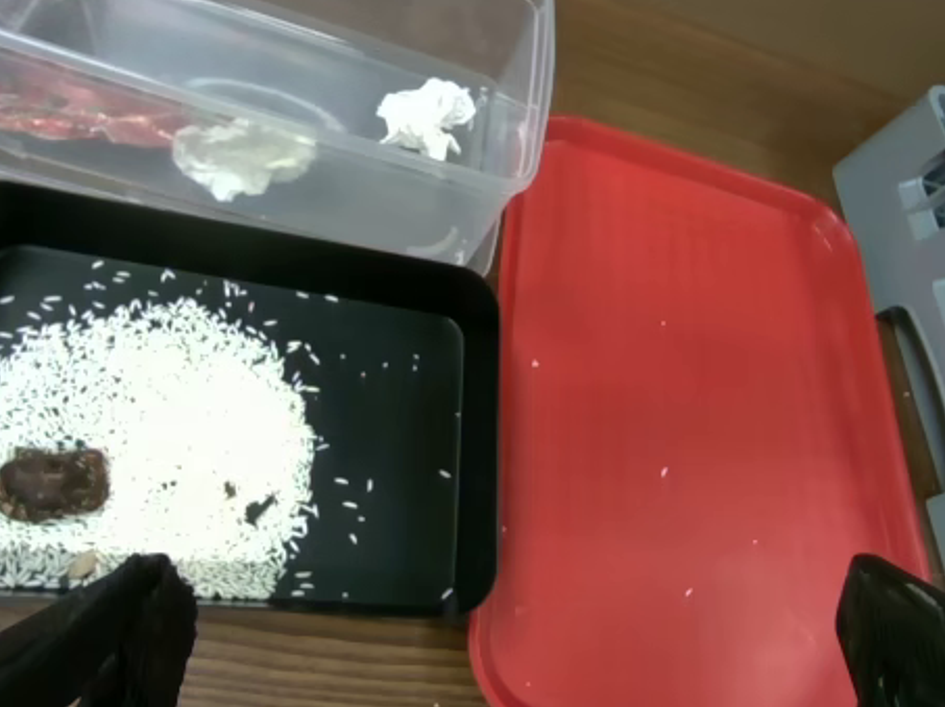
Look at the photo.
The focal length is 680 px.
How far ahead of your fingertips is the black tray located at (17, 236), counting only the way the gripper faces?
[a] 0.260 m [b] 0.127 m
[a] 0.260 m
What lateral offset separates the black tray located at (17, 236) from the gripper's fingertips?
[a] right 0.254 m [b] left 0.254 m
[b] left 0.254 m
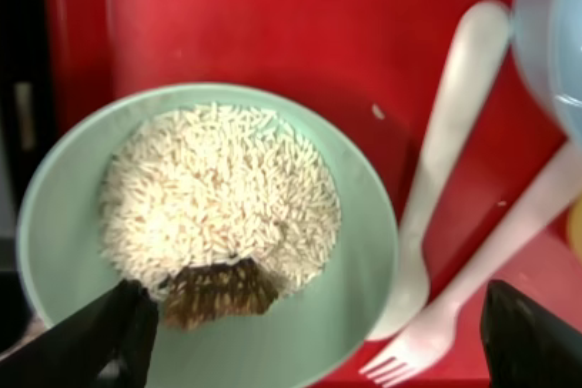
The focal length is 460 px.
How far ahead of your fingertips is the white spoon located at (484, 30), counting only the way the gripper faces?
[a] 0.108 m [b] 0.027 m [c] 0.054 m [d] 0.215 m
[a] 0.108 m
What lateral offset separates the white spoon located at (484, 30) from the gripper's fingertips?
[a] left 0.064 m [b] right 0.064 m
[b] right 0.064 m
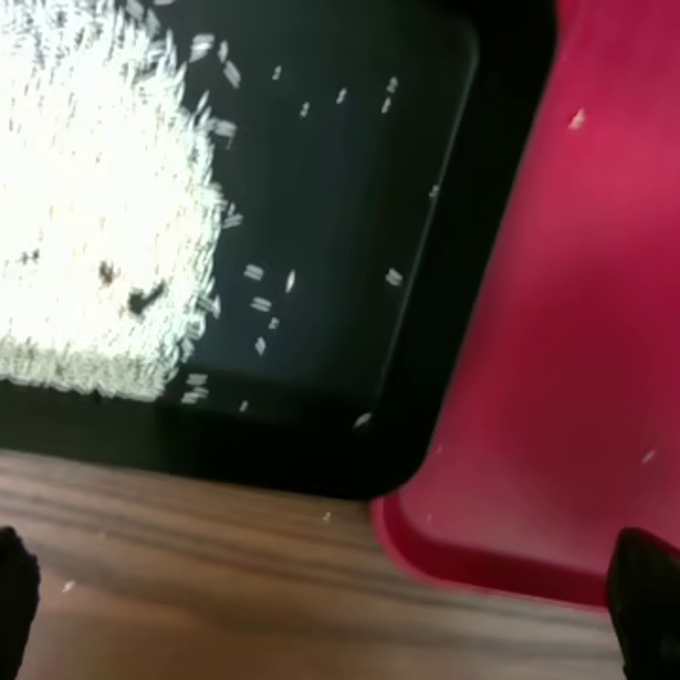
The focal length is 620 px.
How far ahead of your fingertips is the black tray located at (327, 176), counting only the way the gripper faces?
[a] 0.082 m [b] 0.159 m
[b] 0.159 m
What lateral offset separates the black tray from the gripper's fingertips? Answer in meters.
Right 0.002 m.
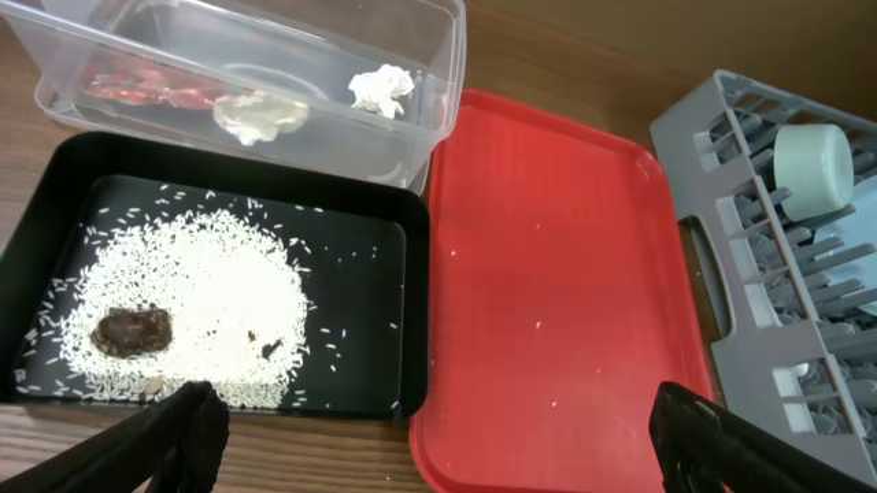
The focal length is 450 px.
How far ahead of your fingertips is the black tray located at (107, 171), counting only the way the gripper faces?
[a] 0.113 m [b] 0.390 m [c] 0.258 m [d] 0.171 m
[c] 0.258 m
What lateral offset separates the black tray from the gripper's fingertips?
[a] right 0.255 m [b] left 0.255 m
[b] left 0.255 m
